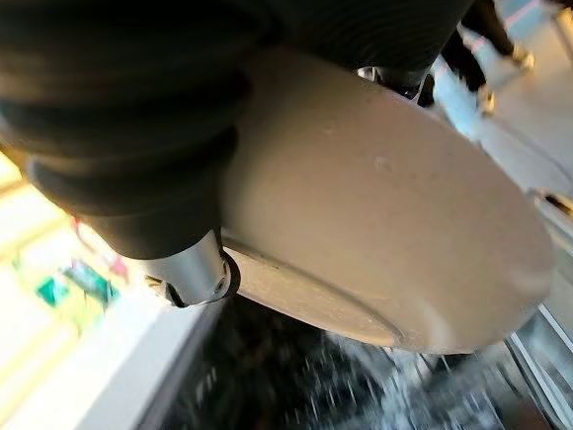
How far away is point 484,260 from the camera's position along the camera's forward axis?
0.284 feet

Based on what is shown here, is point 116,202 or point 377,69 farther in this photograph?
point 377,69

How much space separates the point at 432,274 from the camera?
87 millimetres

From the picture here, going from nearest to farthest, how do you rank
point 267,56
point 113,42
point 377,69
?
point 113,42
point 267,56
point 377,69

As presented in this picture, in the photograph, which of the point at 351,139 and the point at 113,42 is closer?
the point at 113,42

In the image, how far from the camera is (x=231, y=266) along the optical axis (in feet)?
0.38

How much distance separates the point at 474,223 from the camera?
8.3 cm

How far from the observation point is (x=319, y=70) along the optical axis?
0.07 metres

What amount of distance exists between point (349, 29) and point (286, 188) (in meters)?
0.04

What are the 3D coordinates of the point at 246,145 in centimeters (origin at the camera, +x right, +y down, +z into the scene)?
(-1.0, -1.7, 7.6)

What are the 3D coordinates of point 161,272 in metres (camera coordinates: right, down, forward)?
(-0.037, 0.017, 0.090)

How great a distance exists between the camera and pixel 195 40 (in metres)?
0.05

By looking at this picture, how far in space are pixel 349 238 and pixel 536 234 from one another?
0.06 meters

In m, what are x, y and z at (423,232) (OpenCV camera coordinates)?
(0.036, 0.005, 0.082)

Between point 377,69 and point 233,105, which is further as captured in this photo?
point 377,69

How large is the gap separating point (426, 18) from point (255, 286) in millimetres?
125

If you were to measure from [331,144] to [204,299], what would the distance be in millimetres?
70

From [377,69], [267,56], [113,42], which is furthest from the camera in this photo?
[377,69]

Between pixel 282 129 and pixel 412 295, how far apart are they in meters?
0.06

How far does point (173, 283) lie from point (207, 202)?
35 millimetres

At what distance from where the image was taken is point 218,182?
3.07 inches

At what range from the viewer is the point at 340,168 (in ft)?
0.26

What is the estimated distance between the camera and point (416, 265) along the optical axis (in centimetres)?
8.6
